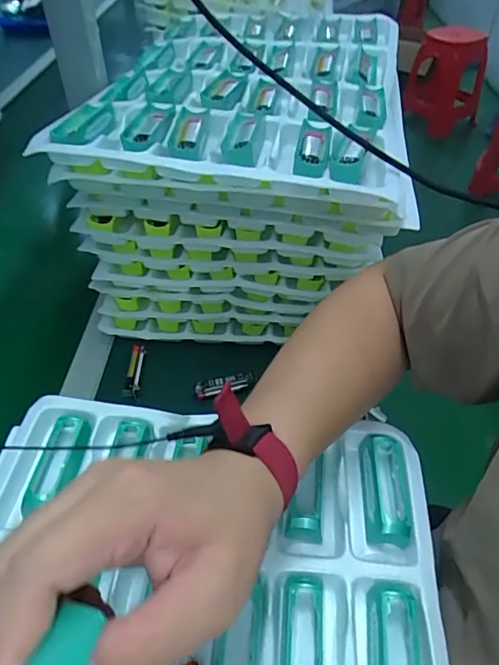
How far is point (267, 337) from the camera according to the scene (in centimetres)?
58.1

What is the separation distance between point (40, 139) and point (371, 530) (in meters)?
0.410

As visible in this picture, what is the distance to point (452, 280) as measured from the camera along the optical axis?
12.78 inches

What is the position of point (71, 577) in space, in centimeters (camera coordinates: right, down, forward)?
(-6.1, 8.5, 16.9)

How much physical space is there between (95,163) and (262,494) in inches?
12.53

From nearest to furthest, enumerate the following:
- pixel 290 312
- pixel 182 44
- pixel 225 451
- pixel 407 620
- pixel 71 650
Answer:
pixel 71 650 → pixel 225 451 → pixel 407 620 → pixel 290 312 → pixel 182 44

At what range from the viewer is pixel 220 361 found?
1.923 feet

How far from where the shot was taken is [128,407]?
41.2 cm

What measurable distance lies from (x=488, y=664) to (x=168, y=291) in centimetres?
42.9

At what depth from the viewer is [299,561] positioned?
0.322 metres

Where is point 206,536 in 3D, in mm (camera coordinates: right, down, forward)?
(-17, 81, 195)

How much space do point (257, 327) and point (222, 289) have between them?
76 millimetres

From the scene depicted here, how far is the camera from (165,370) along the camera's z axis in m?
0.580

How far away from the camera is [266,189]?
1.352 feet

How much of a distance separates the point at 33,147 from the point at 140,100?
0.137 meters

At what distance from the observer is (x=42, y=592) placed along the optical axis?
16.3 centimetres

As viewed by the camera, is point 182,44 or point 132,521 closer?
point 132,521

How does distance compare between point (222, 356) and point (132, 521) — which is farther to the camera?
point (222, 356)

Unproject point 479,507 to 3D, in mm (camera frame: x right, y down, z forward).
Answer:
(142, 107, 301)

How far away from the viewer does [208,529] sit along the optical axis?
0.644 feet

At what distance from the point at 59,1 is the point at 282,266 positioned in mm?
410

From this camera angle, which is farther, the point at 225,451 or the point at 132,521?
the point at 225,451

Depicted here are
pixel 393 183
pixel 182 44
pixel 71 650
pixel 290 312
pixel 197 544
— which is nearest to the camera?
pixel 71 650
